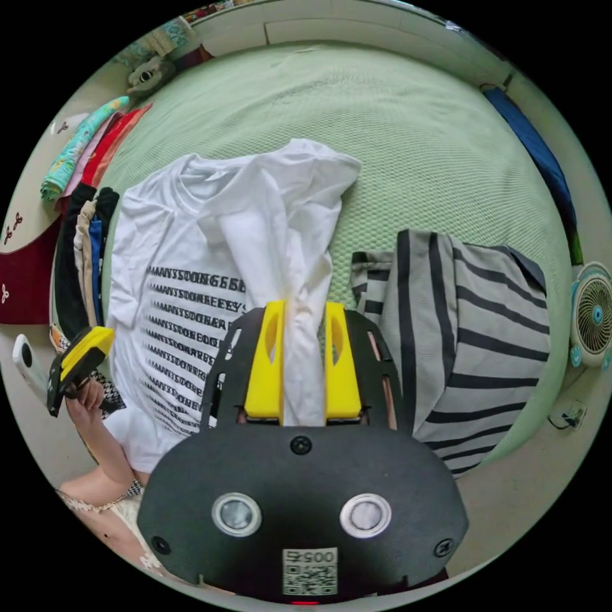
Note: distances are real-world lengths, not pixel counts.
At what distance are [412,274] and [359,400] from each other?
0.117m

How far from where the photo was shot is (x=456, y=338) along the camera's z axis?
0.362 feet

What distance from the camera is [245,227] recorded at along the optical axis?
0.566ft

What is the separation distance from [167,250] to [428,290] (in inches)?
12.85

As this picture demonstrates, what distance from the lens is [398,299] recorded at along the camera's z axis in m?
0.134

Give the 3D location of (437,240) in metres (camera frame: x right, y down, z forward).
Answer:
(0.116, -0.063, 0.129)

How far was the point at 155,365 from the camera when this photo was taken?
21.6 cm

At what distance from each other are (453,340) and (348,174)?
7.72 inches

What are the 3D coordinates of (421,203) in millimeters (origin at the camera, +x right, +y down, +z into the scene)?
(135, -128, 165)

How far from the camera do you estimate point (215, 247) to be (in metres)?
0.195

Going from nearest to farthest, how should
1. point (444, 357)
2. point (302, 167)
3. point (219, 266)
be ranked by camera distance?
point (444, 357) → point (302, 167) → point (219, 266)

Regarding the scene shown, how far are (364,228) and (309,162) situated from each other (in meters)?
0.095

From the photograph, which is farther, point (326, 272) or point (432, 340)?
point (326, 272)

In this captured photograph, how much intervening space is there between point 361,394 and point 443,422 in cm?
12.0

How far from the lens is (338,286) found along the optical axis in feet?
0.583

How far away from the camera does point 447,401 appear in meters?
0.105

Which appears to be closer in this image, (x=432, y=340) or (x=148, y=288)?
(x=432, y=340)

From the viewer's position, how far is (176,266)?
0.204 meters

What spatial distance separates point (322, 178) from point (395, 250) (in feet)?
0.372

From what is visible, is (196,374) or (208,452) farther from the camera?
(196,374)

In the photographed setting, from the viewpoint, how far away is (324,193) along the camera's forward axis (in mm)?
168

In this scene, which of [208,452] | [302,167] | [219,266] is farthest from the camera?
[219,266]

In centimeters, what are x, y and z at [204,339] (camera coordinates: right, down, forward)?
(-13.2, 3.7, 20.2)
